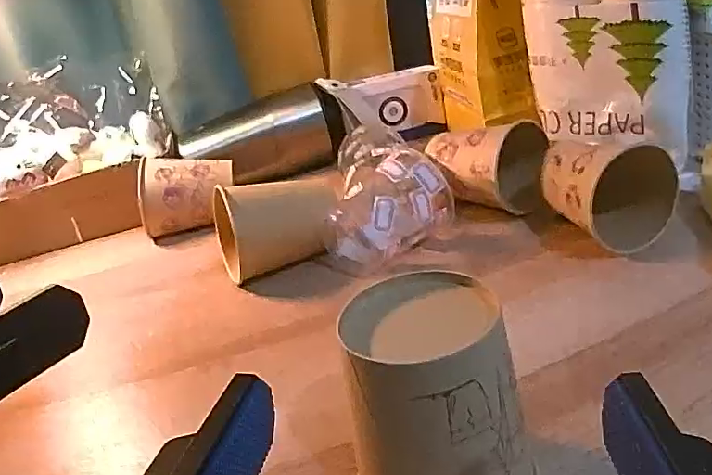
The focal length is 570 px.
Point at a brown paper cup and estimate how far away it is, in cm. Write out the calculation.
Position in the image: (448, 472)
Opposite edges: (354, 428), (517, 392)
Apparent span = √((517 - 354)² + (428 - 392)²) = 167 px
Real span ≈ 5.4 cm
Depth = focal length · real span / apparent span = 570 · 5.4 / 167 = 18.4 cm
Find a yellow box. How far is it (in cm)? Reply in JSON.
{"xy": [479, 45], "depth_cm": 49.7}
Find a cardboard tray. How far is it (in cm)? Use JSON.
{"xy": [93, 204], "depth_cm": 47.9}
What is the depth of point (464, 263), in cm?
37.4
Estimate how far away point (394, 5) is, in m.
0.68
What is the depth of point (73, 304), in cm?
13.0
